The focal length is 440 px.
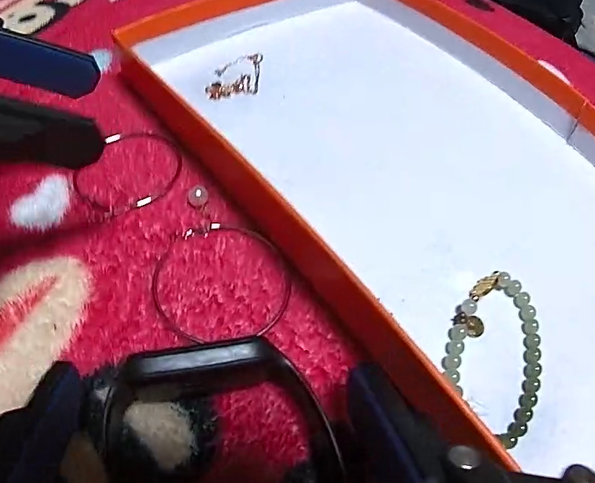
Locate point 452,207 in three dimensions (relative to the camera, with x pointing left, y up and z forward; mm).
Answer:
(-67, 15, 182)

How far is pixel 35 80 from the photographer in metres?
0.134

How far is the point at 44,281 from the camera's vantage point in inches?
5.78

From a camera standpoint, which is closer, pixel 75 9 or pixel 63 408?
pixel 63 408

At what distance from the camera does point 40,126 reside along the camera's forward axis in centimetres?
10.3

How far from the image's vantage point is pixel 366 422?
0.102 meters

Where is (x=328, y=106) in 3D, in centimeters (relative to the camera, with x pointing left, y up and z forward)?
(-1.7, 6.8, 21.6)

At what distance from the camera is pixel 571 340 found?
14.9 centimetres

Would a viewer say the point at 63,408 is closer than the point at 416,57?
Yes

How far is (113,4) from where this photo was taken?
29.5cm

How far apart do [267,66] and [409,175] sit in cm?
10.4

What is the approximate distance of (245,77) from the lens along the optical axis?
0.226m

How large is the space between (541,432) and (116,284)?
0.163 metres

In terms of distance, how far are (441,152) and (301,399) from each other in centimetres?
13.4

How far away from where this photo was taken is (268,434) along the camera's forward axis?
0.125 metres

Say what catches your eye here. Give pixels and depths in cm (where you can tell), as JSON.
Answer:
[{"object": "pale green bead bracelet", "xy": [518, 353]}, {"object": "gold chain", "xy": [237, 80]}, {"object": "black bangle", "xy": [219, 361]}, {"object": "shallow orange-rimmed white tray", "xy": [291, 224], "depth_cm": 13.9}]

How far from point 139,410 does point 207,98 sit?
15.5 centimetres

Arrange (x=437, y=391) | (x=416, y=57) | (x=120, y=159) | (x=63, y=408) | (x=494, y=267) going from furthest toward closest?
1. (x=416, y=57)
2. (x=120, y=159)
3. (x=494, y=267)
4. (x=437, y=391)
5. (x=63, y=408)
